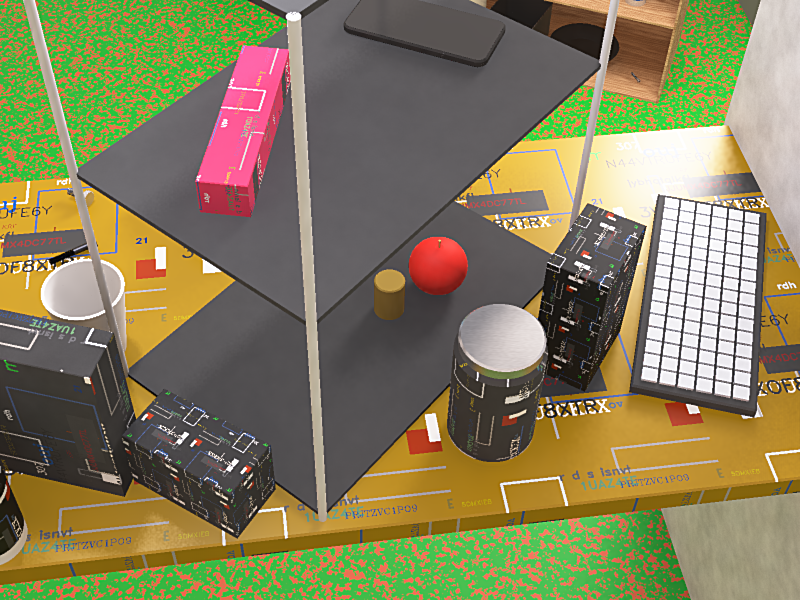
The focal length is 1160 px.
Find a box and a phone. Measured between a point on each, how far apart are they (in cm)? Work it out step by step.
Box: at (244, 132), depth ≈ 99.2 cm
Phone: at (427, 29), depth ≈ 114.1 cm
Difference across the image ≈ 20.2 cm
Depth difference = 114.1 - 99.2 = 14.9 cm
Total distance = sqrt(difference across the image^2 + depth difference^2) = sqrt(20.2^2 + 14.9^2) = 25.1 cm
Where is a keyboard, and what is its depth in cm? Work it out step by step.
Position in the image: (702, 306)
Edges: (643, 296), (761, 313)
Span in pixels = sqrt((761 - 643)^2 + (313 - 296)^2) = 119 px
Real span ≈ 13.0 cm
Distance = focal length * real span / span in pixels = 1160 * 13.0 / 119 = 126.7 cm
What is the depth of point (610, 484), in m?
1.15
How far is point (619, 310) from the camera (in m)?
1.21
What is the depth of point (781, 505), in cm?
146.0
